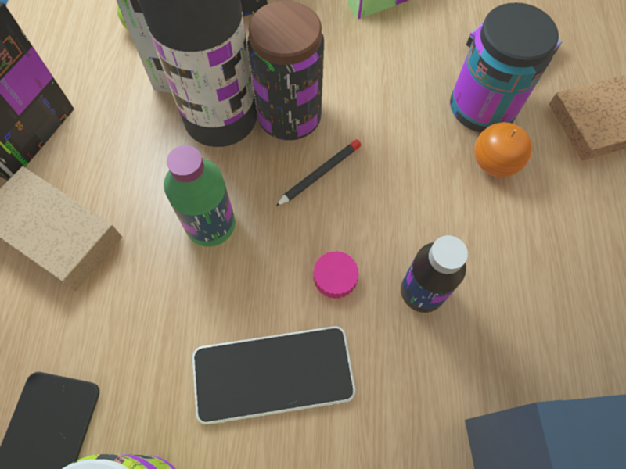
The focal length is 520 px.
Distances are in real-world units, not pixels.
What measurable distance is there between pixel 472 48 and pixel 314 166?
20.8 centimetres

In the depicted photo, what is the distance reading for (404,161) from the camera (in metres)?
0.604

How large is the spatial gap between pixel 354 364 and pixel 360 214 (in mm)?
163

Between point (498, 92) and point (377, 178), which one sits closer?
point (498, 92)

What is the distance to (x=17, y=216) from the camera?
0.534 m

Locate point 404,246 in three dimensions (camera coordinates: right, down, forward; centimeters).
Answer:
(9.8, 1.3, 56.2)

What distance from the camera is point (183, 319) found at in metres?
0.528

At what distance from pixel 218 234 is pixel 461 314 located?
0.262 meters

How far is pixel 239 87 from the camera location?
1.758 feet

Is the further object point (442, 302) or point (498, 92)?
point (498, 92)

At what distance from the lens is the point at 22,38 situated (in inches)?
20.30

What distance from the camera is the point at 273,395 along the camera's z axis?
0.492 meters

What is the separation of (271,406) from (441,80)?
1.431ft

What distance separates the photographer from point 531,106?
0.636 meters

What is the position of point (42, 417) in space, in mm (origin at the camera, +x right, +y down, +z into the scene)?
(-249, 169, 482)

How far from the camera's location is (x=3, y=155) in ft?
1.830

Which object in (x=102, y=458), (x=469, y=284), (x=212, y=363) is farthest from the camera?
(x=469, y=284)
